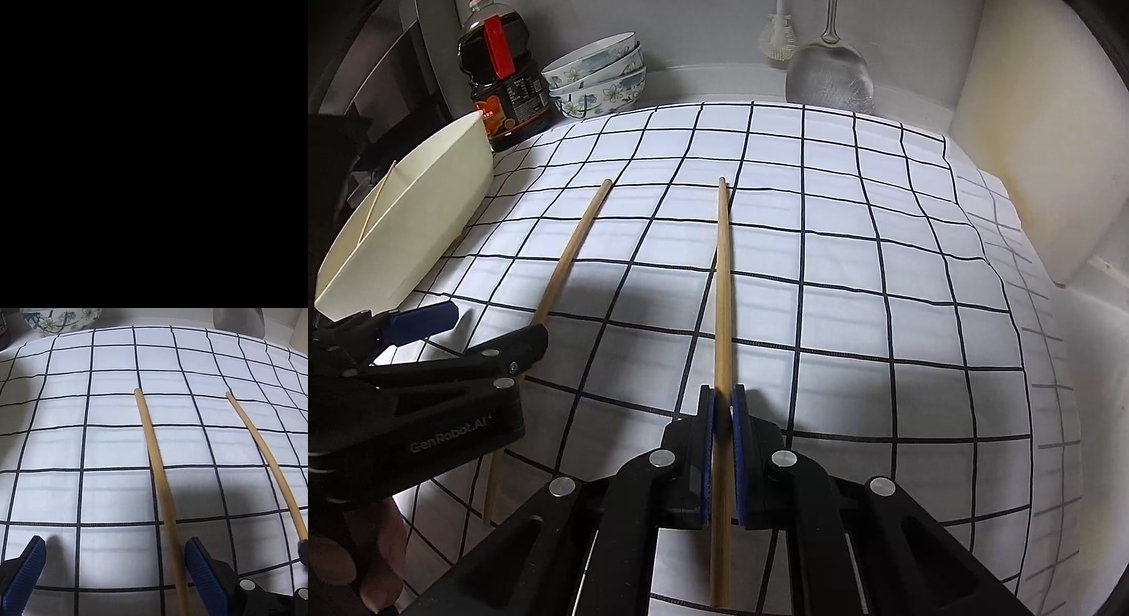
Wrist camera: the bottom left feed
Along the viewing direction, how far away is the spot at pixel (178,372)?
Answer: 217 mm
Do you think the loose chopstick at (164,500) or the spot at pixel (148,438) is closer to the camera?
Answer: the loose chopstick at (164,500)
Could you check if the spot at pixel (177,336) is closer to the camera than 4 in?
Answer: no
